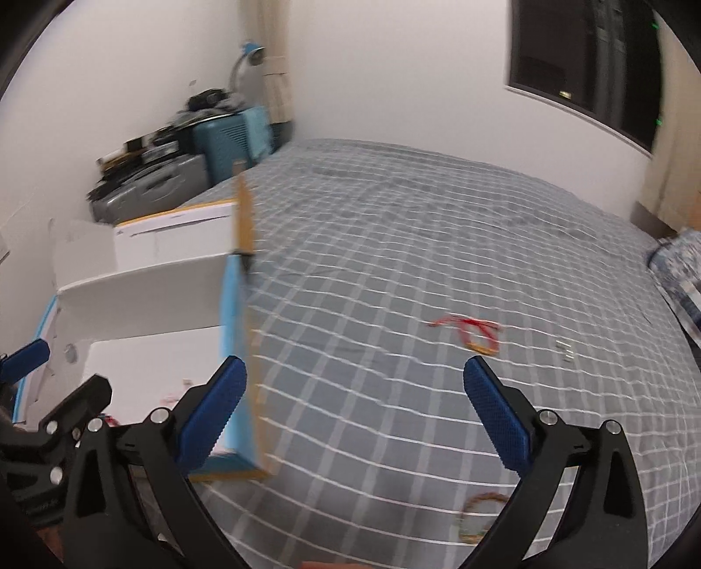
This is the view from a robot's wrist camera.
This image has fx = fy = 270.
Work out how much farther the point at (256,310) lies from the camera than the point at (501,367) does.
Answer: Around 63 millimetres.
How far off is the point at (549,419) from whoever took this picture?
Answer: Around 61 millimetres.
How far from the camera would you say the point at (279,480) is?
Answer: Around 211 millimetres.
Camera-to-point at (468,462) range?
Answer: Around 231 millimetres.
Measure the straight-line distance from the point at (207,403) to the point at (421,308).
Answer: Around 374 millimetres.
what is distance of the point at (207,403) to the camera
Answer: Around 75 millimetres.
